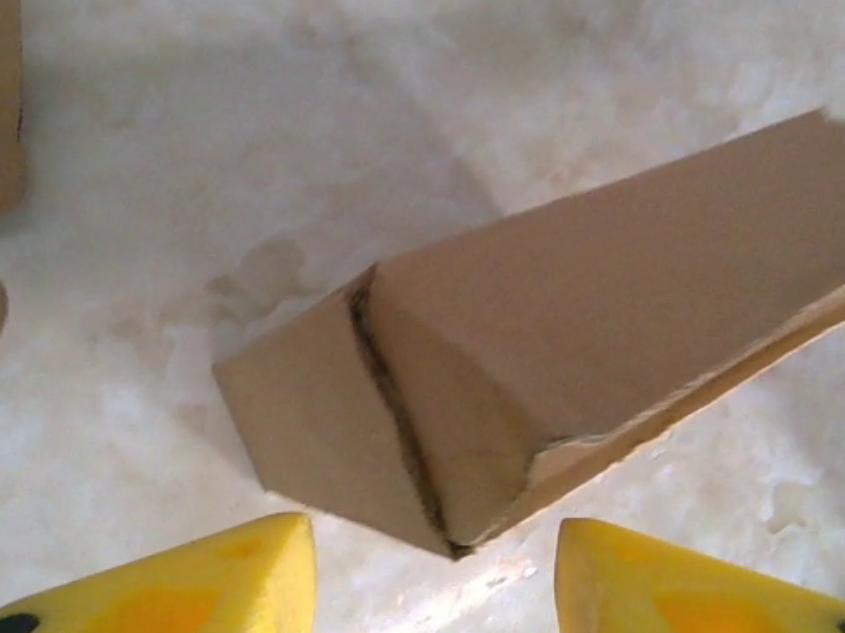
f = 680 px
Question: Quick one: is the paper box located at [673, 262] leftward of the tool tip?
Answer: Nope.

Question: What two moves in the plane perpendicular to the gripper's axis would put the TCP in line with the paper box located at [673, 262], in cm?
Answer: Go 4.6 centimeters right and 2.2 centimeters up.

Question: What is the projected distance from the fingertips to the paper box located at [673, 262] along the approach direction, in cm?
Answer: About 5.2 centimeters along the axis.

